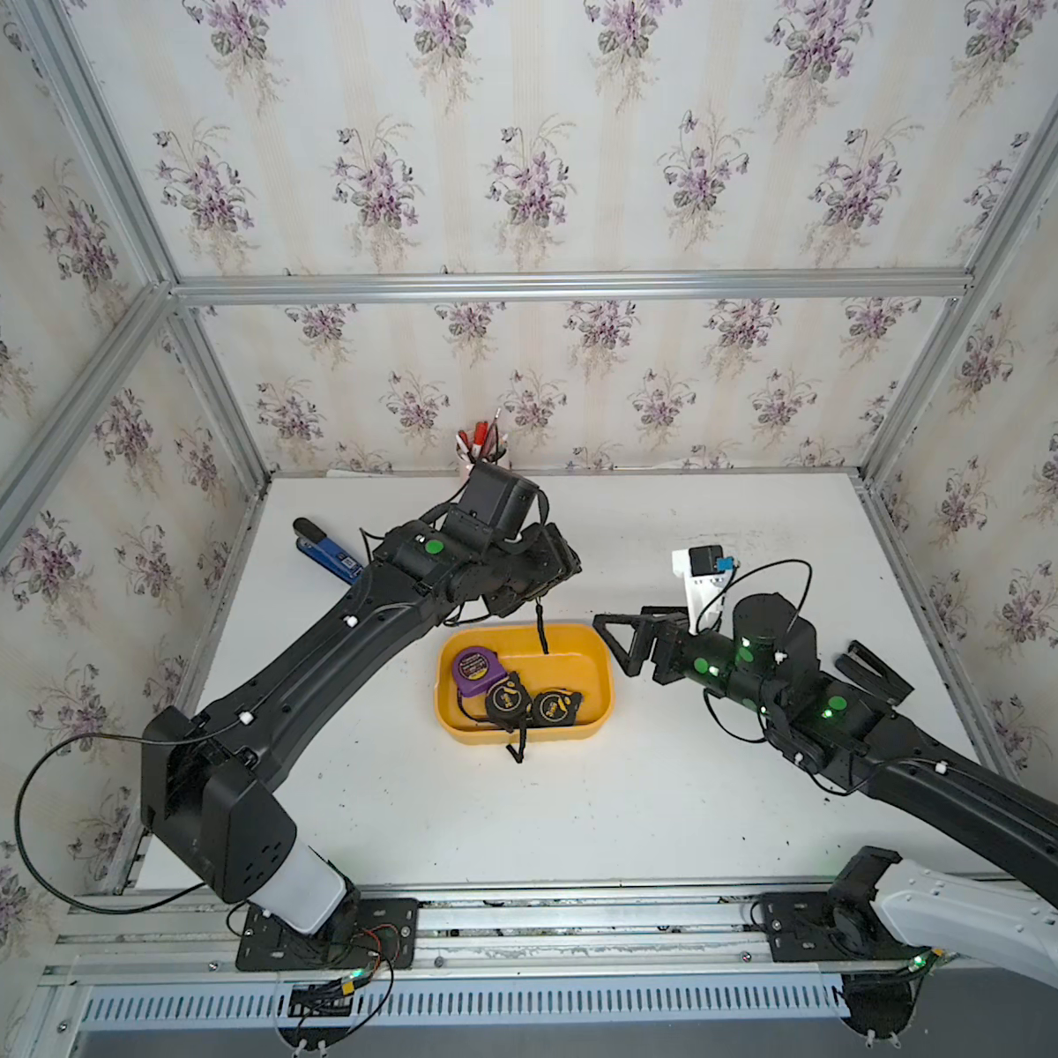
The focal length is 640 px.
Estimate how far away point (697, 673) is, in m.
0.657
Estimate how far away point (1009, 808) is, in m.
0.469
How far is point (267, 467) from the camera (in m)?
1.245
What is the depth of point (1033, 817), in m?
0.460
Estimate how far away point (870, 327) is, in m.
1.053
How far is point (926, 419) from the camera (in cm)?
113.1
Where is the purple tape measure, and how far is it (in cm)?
(473, 667), 93.4 cm
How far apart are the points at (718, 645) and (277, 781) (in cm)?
42.0
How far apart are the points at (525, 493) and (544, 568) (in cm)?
11.5
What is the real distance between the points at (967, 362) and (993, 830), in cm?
80.9
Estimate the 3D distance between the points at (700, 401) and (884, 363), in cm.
30.8
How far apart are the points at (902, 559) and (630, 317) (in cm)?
65.7
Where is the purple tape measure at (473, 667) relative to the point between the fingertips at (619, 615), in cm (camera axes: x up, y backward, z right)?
-9.9, -18.4, -19.0
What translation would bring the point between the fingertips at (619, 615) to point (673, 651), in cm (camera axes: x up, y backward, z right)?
-2.4, 9.6, 4.4
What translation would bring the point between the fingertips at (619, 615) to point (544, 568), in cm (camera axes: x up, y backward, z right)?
5.9, 6.1, -8.7
